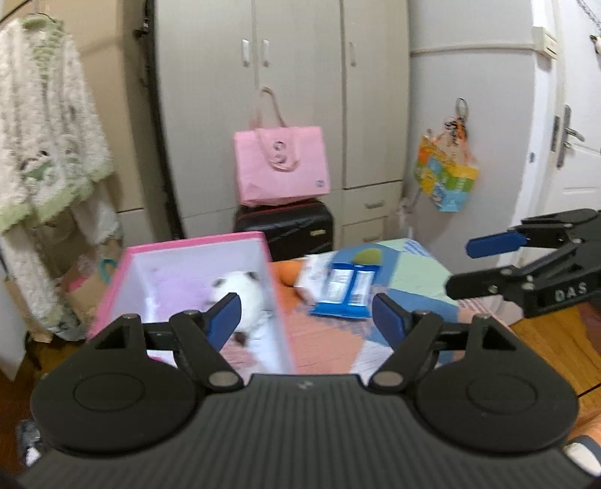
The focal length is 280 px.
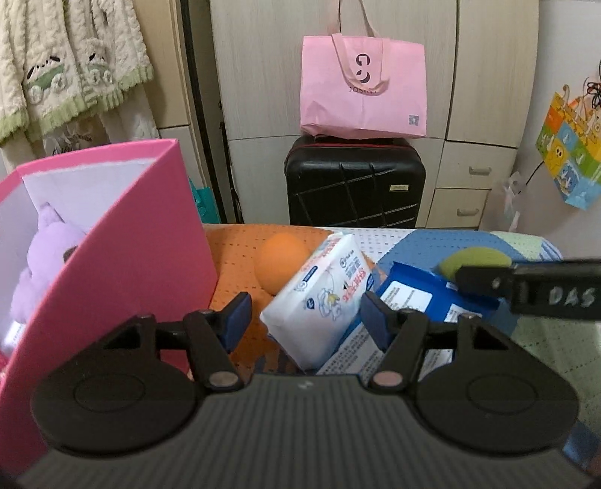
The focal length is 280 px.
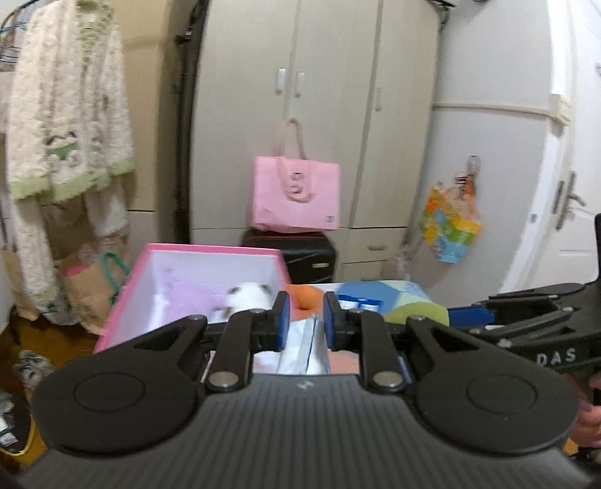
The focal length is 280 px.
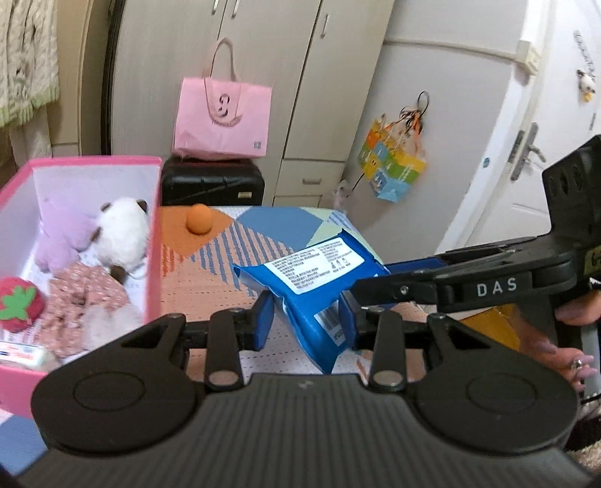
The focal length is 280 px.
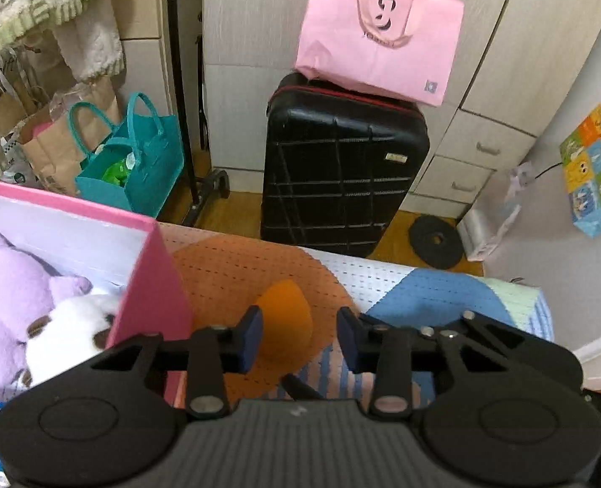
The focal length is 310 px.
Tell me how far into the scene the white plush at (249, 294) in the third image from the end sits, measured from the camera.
The scene depth at the white plush at (249, 294) in the third image from the end is 0.388 m.

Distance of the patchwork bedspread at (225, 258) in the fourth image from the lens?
The distance between the lens and the patchwork bedspread at (225, 258) in the fourth image is 0.367 m.

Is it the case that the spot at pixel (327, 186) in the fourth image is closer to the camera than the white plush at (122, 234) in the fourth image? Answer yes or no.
no

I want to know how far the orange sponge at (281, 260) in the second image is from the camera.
Looking through the camera, the orange sponge at (281, 260) in the second image is about 0.176 m away.

